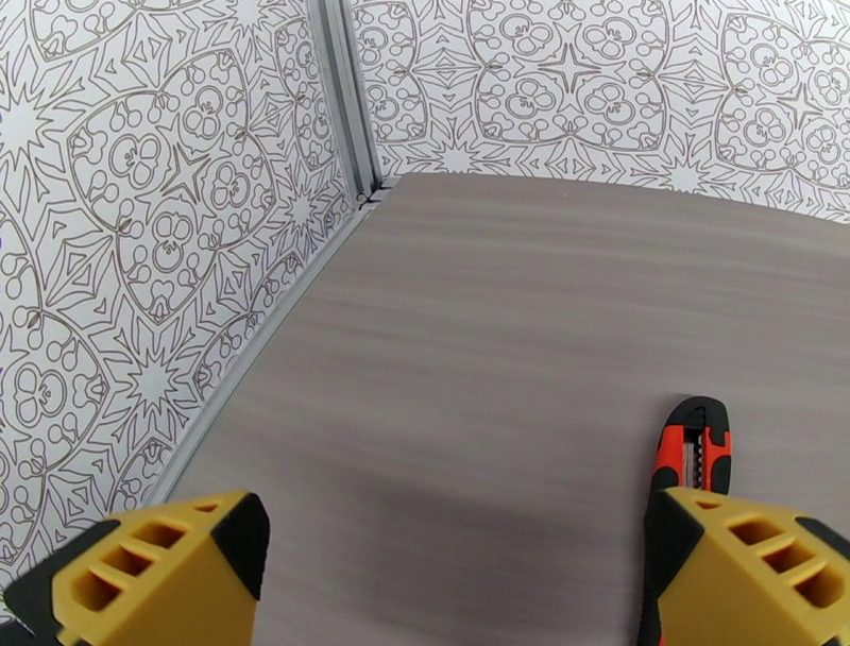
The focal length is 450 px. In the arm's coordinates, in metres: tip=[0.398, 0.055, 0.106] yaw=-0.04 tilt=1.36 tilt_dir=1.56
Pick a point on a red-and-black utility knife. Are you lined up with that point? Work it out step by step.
Red-and-black utility knife: at (695, 442)
Spot straight below the gripper: (473, 609)
Error right in the picture ≈ 0.114 m
Error up in the picture ≈ 0.064 m
Picture right, in the arm's axes = (cos(yaw), sin(yaw)) = (cos(-0.04), sin(-0.04)) = (0.999, -0.040)
Picture up, in the arm's axes = (-sin(yaw), cos(yaw)) = (0.040, 0.999)
Move = error right × picture right + error up × picture up = 0.114 × (0.999, -0.040) + 0.064 × (0.040, 0.999) = (0.116, 0.059) m
Target = tip + move = (0.398, 0.055) + (0.116, 0.059) = (0.514, 0.114) m
Length of the move = √(0.116² + 0.059²) = 0.130 m
Lined up (within 0.02 m)? 0.130 ≥ 0.02, so no
